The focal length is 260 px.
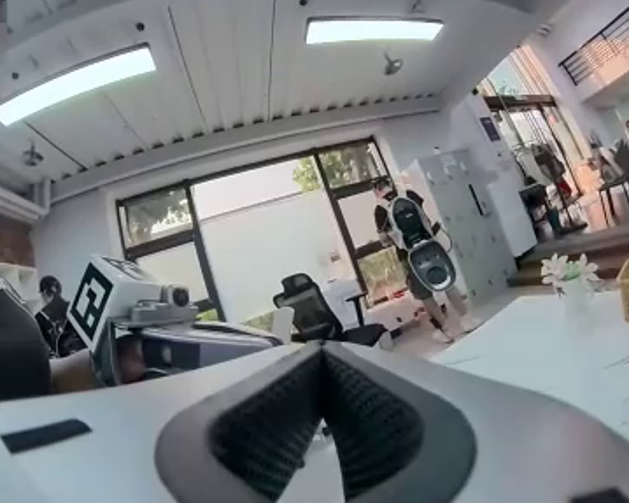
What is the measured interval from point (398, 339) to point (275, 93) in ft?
9.869

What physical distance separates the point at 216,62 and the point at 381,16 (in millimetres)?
1408

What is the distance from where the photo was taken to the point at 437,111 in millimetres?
3453

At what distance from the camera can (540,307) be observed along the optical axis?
613 millimetres

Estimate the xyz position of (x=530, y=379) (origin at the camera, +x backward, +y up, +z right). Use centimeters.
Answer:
(-39.1, -25.1, 39.3)

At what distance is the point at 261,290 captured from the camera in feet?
10.164

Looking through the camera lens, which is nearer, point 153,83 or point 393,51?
point 153,83

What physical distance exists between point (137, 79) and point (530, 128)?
5658mm

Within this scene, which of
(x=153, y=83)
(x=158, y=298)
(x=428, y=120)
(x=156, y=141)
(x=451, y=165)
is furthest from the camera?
(x=428, y=120)

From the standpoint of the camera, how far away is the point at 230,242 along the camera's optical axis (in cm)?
314.6

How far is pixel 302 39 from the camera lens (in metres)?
1.874

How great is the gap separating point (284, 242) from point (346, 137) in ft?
5.501

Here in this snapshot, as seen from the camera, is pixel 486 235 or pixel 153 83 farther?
pixel 486 235

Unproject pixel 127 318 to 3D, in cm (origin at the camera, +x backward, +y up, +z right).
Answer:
(-18.8, -5.6, -14.9)

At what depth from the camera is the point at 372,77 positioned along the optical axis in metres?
2.699

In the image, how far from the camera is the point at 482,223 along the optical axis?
2953mm

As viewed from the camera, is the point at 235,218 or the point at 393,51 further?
the point at 235,218

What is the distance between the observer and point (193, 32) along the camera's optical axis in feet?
4.855

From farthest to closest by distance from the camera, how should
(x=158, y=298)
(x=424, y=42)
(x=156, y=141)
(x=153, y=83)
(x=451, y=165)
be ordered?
(x=451, y=165) → (x=156, y=141) → (x=424, y=42) → (x=153, y=83) → (x=158, y=298)

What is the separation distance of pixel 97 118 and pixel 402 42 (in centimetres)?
316.9

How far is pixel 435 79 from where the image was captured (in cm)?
299.9

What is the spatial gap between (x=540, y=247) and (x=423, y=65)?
112.67 inches

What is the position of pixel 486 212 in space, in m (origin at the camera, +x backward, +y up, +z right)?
(-2.984, 0.447, 2.195)
